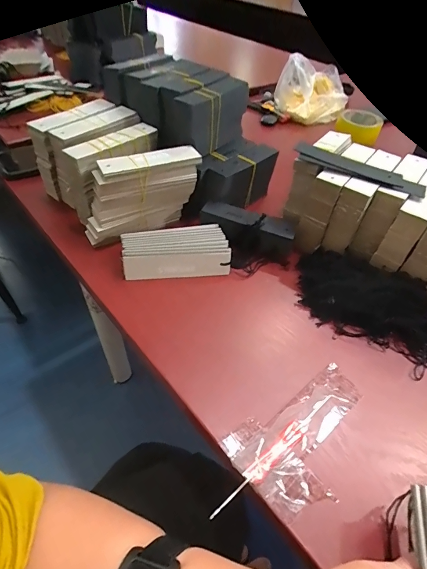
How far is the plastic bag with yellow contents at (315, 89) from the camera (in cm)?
78.5
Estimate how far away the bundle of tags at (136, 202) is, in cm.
43.4
